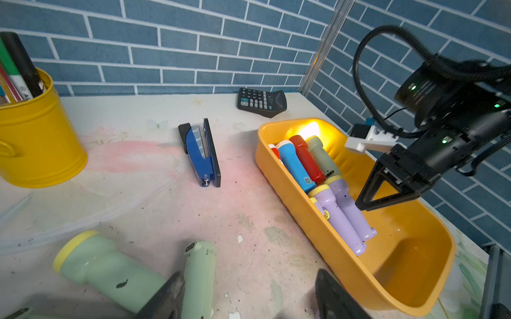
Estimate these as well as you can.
**Question:** How far must I push the gripper forward so the fingertips line up with the red flashlight at (314, 172)? [inches] No need to be exact. Digits only.
**Answer:** 10

**Question:** sideways move needed to align with the red flashlight at (314, 172)? [inches] No need to be exact.
**Answer:** right 5

**Question:** how much distance between gripper fingers and the yellow glow
[inches] No need to be exact. Digits only.
**Answer:** 16

